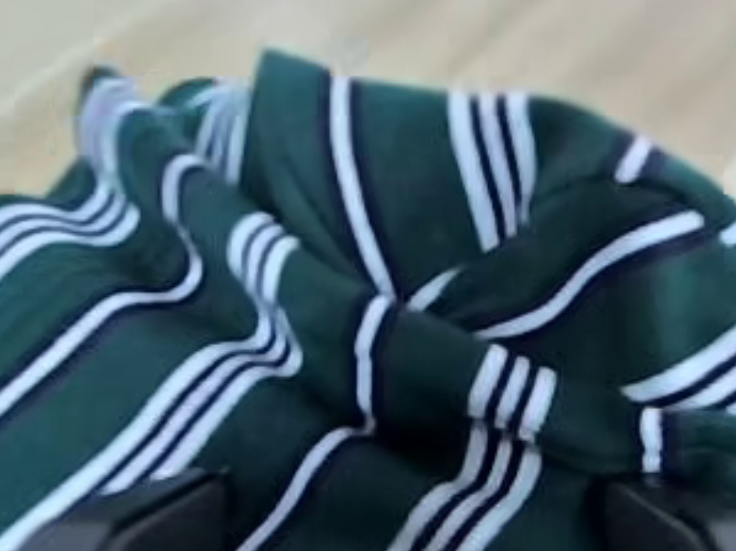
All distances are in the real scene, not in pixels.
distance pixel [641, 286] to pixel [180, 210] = 7.3 cm.
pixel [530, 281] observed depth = 12.0 cm.
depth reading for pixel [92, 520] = 7.1 cm.
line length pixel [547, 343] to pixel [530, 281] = 1.1 cm.
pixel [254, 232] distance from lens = 12.4 cm.
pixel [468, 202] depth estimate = 13.0 cm.
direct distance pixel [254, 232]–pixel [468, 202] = 3.6 cm.
